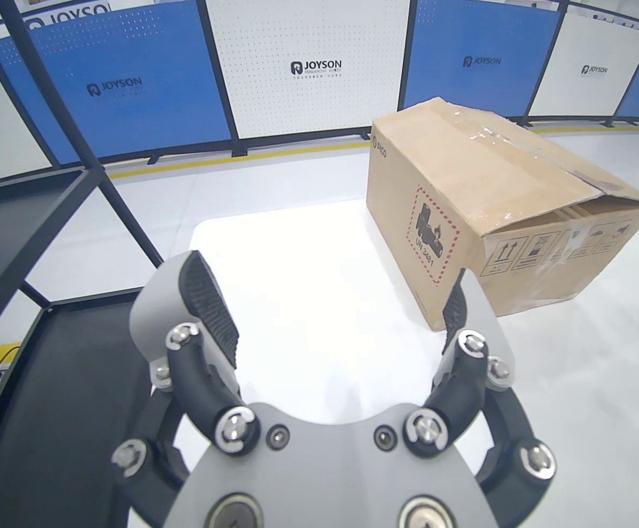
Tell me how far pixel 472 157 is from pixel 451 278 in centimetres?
14.7

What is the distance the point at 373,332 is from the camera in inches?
13.04

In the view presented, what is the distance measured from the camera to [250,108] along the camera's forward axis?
2071mm

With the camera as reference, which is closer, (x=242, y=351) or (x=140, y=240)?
(x=242, y=351)

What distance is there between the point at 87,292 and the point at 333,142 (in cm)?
215.8

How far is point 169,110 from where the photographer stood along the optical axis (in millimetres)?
1957

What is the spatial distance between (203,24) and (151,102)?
0.678 metres

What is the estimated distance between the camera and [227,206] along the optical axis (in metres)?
1.729

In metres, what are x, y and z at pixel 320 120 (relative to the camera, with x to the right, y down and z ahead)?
(0.008, -1.287, 2.239)

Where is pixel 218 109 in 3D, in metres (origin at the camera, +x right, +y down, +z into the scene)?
(-0.816, -1.246, 2.021)

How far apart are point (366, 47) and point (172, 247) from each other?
6.793 ft

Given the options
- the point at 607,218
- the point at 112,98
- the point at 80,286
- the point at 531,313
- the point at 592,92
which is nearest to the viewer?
the point at 607,218

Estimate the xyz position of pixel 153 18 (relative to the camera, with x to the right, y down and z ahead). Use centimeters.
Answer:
(-109.8, -160.1, 154.5)

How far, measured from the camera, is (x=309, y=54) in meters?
1.875

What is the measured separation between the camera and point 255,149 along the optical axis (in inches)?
92.12

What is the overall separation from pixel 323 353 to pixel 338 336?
0.029m

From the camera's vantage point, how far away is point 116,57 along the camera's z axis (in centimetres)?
165.1

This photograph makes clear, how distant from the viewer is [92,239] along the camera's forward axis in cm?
151.9

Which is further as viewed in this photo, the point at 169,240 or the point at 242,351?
the point at 169,240

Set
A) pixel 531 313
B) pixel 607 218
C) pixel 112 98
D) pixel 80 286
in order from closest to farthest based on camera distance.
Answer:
1. pixel 607 218
2. pixel 531 313
3. pixel 80 286
4. pixel 112 98

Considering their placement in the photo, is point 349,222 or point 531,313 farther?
point 349,222

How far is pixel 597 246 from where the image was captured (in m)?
0.255

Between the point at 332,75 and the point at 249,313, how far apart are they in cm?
230.8
